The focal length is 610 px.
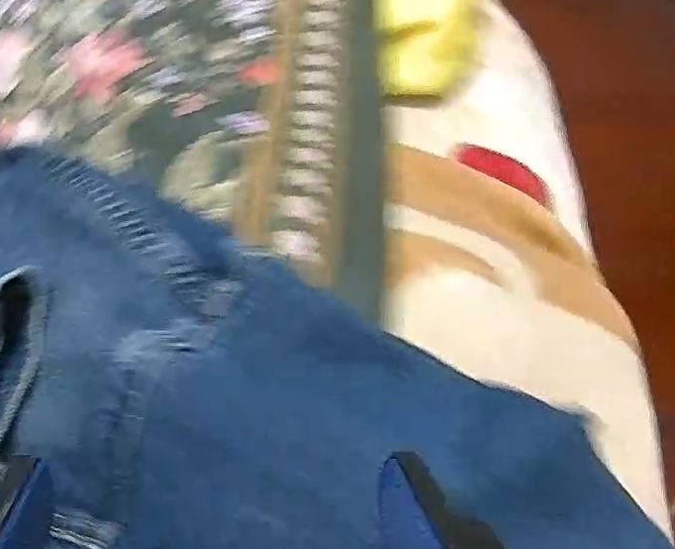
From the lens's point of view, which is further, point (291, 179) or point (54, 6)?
point (54, 6)

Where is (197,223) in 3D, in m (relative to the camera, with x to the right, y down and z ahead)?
(-0.058, -0.022, 0.250)

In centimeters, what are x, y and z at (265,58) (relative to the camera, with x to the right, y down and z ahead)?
(-3.8, -12.7, 34.0)

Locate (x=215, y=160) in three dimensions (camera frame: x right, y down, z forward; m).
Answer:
(-0.056, -0.054, 0.278)

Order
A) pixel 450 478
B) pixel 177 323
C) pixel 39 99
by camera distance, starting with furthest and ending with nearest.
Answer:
pixel 39 99
pixel 177 323
pixel 450 478

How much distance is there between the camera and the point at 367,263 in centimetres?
24.8

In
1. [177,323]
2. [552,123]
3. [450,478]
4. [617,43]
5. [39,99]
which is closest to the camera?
[450,478]

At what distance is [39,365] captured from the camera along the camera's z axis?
8.14 inches

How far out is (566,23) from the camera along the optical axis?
4.542 feet

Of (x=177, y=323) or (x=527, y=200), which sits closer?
(x=177, y=323)

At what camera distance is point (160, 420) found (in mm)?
190

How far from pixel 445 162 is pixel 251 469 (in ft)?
0.69

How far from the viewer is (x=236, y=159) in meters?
0.28

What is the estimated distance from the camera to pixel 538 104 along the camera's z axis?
0.47 m

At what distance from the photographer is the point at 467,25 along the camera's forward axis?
15.96 inches

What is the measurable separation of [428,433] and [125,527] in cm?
10.2

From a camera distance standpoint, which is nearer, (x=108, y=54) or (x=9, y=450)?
(x=9, y=450)

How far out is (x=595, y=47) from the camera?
1.35 metres

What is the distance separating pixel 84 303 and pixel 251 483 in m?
0.10

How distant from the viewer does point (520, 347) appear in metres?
0.25

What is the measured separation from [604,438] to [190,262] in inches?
7.65

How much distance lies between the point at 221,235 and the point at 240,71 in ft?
0.43

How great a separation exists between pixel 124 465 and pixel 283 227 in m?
0.12
